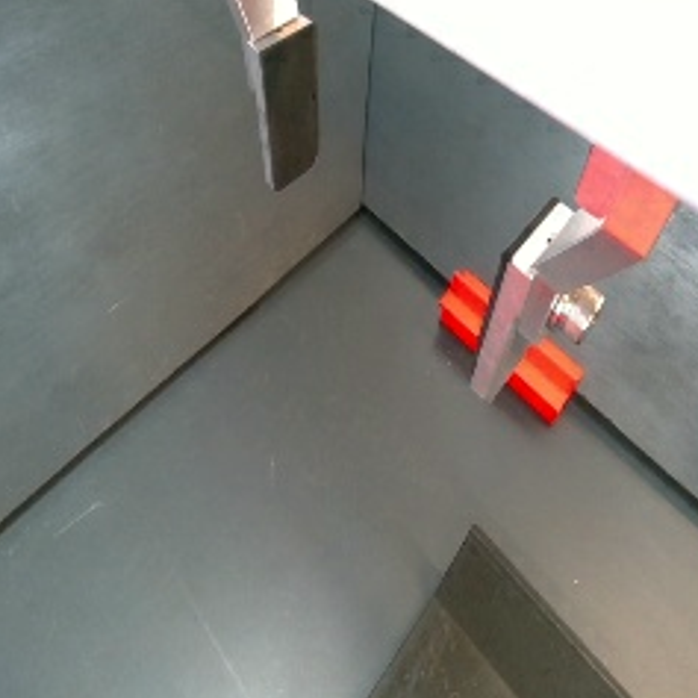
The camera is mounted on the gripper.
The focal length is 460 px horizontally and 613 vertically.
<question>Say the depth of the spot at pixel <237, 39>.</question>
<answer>It's roughly 340 millimetres from the lens.</answer>
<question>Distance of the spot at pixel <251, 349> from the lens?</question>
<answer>Looks like 349 millimetres.</answer>
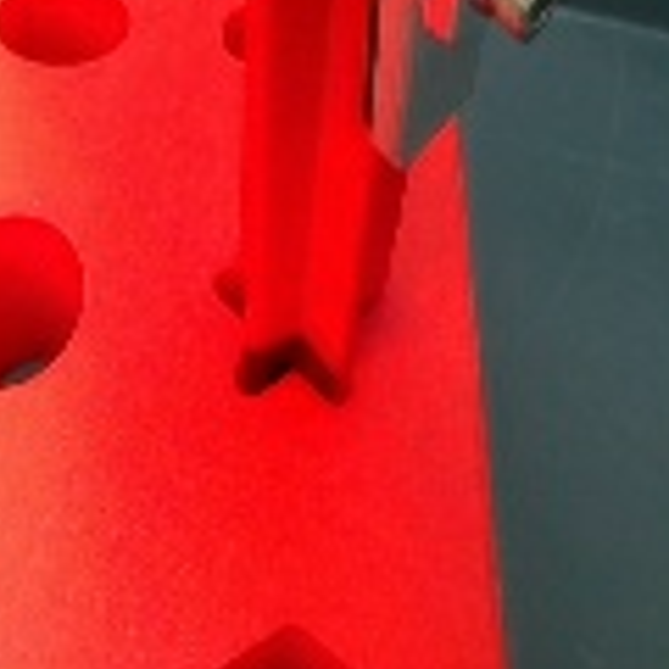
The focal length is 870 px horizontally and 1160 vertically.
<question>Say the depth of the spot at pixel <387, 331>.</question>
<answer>It's roughly 203 millimetres from the lens.</answer>
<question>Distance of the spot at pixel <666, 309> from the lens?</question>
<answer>Looks like 277 millimetres.</answer>
